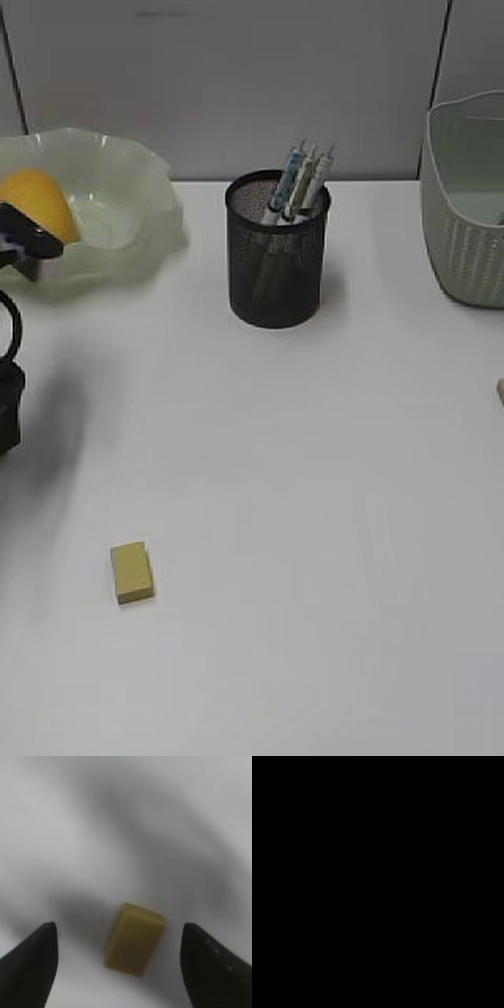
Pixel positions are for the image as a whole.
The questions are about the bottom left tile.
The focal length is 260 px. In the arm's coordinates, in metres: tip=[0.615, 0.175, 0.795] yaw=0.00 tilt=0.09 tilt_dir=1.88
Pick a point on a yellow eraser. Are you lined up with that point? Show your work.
Yellow eraser: pixel (134, 938)
Spot straight below the gripper: (118, 933)
Error right in the image ≈ 0.008 m
Error up in the image ≈ -0.002 m
Image right, in the arm's axes = (cos(yaw), sin(yaw)) = (cos(0.00), sin(0.00)) = (1.000, 0.000)
Image up, in the arm's axes = (-sin(yaw), cos(yaw)) = (0.000, 1.000)
Move = error right · image right + error up · image up = 0.008 · (1.000, 0.000) + (-0.002) · (0.000, 1.000) = (0.008, -0.002) m
Target = tip + move = (0.615, 0.175) + (0.008, -0.002) = (0.623, 0.173) m
Distance to move = √(0.008² + (-0.002)²) = 0.008 m
Lined up (within 0.02 m)? 0.008 < 0.02, so yes
